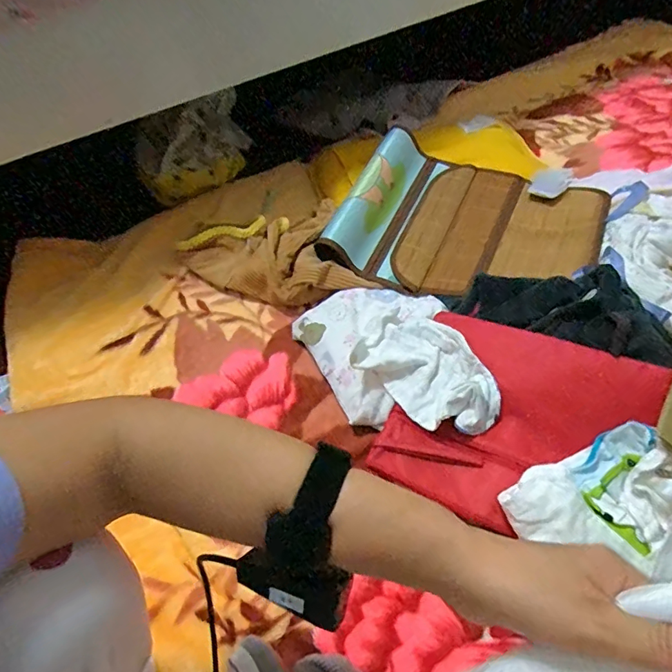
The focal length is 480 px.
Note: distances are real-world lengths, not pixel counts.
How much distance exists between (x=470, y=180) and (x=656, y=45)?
2.419 feet

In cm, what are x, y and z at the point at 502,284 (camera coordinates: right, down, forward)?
(23.4, -7.2, 67.0)

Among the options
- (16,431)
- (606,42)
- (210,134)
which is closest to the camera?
(16,431)

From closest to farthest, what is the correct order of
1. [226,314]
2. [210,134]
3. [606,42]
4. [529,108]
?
[226,314] → [210,134] → [529,108] → [606,42]

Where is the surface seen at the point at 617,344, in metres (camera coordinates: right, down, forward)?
(0.337, 0.010, 0.572)

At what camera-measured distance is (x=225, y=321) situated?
0.78 m

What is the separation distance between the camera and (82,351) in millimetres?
766

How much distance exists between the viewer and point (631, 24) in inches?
47.47

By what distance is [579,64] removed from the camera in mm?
1151

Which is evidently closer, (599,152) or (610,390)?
(610,390)

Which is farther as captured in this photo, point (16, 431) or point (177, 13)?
point (177, 13)

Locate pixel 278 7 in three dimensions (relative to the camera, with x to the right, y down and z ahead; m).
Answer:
(-0.098, -0.566, 0.823)

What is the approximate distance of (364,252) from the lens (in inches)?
31.09

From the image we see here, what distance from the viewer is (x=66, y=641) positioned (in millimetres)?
237

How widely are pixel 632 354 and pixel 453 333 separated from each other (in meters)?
0.21

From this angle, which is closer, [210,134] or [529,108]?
[210,134]

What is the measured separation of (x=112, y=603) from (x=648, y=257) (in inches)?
29.12

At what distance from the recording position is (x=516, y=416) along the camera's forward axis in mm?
624

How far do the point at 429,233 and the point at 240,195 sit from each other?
0.42 metres

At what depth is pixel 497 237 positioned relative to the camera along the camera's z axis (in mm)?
781

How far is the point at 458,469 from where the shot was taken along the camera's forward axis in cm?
57.9

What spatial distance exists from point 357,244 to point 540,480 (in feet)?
1.47

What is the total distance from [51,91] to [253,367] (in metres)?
0.56
